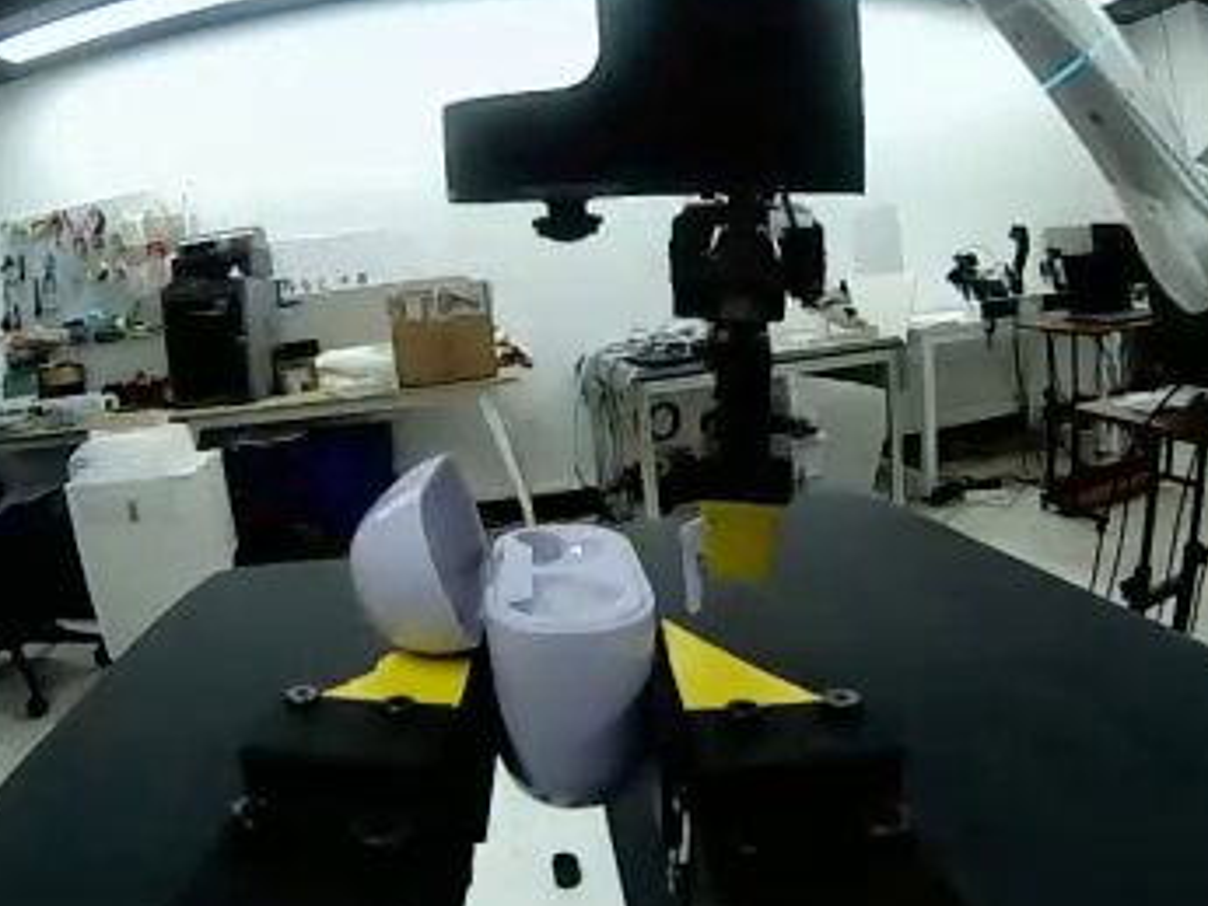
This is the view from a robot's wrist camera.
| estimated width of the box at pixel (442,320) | 33.2 centimeters |
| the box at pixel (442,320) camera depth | 244.7 centimeters |
